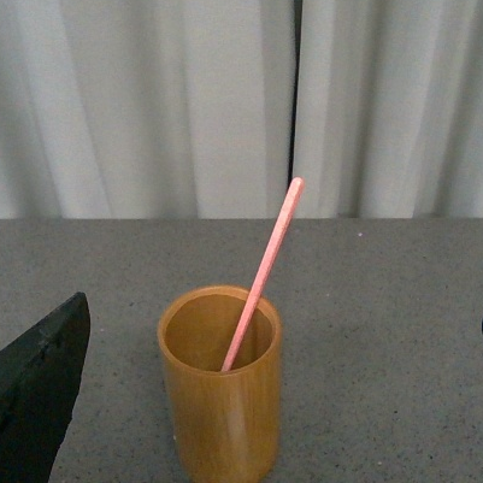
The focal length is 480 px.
Prompt: Where does the holder near column 221, row 387 lie vertically with respect to the gripper's line of approach, according to the wrist camera? Answer in inches. Use a full sentence.
Response: According to the wrist camera, the holder near column 221, row 387 sits relative to the claw's center line at 6.6 in down.

Prompt: I need to line up with the holder near column 221, row 387. How far sideways? Answer in inches. Use a full sentence.
Response: The left/right displacement of the holder near column 221, row 387 relative to the tool tip is 0.7 in to the left.

Prompt: What's the forward offset of the chopstick near column 265, row 272 from the fingertips along the tool axis? Answer in inches. Use a full sentence.
Response: The forward offset of the chopstick near column 265, row 272 from the gripper's fingertips along the approach axis is 7.0 in.

Prompt: Would the gripper still be short of the holder near column 221, row 387 after advancing 10 in in the direction it points? (Y/N)
Response: N

